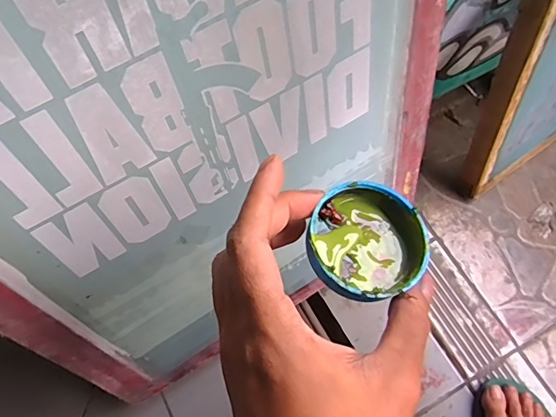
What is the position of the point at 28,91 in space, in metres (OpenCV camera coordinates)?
(-0.143, -0.066, 0.248)

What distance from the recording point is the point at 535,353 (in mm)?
696

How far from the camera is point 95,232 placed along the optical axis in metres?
0.348

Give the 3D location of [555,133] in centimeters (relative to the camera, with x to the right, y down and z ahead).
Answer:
(50.7, -13.8, 84.9)

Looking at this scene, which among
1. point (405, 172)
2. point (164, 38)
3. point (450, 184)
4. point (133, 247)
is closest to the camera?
point (164, 38)

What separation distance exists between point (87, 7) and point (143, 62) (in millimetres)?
47

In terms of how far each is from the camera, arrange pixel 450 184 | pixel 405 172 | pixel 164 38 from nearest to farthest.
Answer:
pixel 164 38, pixel 405 172, pixel 450 184

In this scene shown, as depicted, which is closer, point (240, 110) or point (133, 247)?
point (240, 110)

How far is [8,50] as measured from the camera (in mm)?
229

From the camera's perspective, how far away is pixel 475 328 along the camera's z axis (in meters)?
0.702

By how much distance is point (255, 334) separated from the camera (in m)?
0.172

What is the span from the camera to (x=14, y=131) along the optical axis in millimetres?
260

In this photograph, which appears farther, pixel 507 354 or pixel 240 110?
pixel 507 354

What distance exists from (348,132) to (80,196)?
10.01 inches

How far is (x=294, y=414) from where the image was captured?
16.5 centimetres

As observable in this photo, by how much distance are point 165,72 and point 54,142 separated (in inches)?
3.30

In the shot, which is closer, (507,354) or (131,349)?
(131,349)

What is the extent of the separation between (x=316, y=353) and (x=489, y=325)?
0.628 meters

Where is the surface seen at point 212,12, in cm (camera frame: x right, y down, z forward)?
(-4.2, -12.3, 27.9)

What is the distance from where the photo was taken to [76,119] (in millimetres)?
277

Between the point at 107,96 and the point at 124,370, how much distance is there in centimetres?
36.4

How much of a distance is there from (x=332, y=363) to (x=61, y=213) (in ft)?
0.774

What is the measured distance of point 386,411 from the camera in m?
0.177
